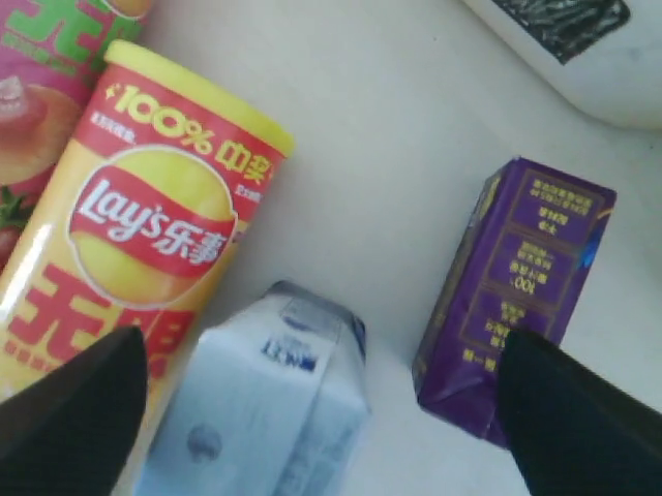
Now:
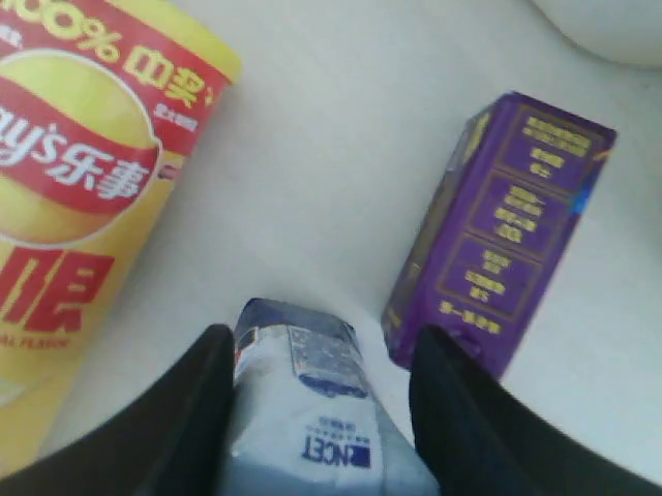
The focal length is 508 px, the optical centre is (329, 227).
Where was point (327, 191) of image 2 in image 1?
[359, 248]
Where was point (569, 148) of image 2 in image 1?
[572, 207]
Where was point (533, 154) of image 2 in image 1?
[540, 213]
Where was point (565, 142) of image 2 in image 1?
[568, 201]
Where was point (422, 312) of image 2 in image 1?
[447, 359]
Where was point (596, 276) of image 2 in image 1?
[618, 324]
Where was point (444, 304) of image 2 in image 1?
[466, 352]
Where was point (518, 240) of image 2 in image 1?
[532, 291]
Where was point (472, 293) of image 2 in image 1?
[492, 342]
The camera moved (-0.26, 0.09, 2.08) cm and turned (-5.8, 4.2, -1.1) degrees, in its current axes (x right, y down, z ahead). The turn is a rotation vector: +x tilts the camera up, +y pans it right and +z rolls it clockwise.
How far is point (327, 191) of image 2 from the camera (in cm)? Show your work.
Same point in image 1: (359, 248)
Lens distortion: small
With the camera's turn undone = (359, 248) rotated by (5.8, -4.2, 1.1) degrees = (322, 197)
Parallax in y = 197 - 191 = 6 px, too small to triangulate
Depth: about 19.7 cm
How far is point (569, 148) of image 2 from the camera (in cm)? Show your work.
Same point in image 1: (572, 207)
Lens distortion: small
With the camera's turn undone = (572, 207) rotated by (5.8, -4.2, 1.1) degrees = (530, 161)
Parallax in x = 530 - 569 = -39 px
Pixels from centre = 530 - 329 = 201 px
Depth = (focal length * move right - pixels from centre * move ahead) / parallax = (508 * (-0.26) - 201 * 2.08) / (-39) = (-132.08 - 418.08) / (-39) = -550.16 / (-39) = 14.1 cm
